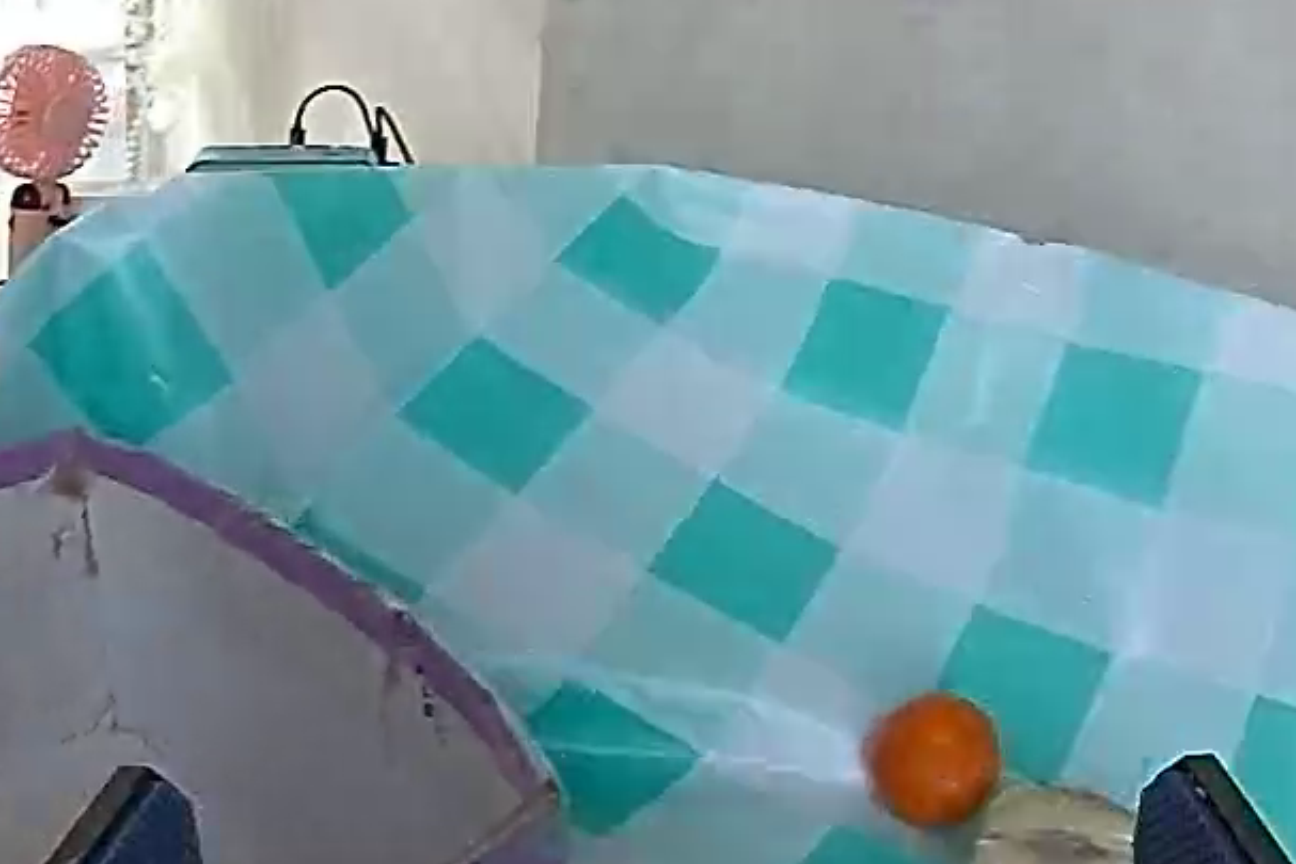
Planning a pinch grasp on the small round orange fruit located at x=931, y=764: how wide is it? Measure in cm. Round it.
5
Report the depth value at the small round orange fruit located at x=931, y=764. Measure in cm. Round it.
42
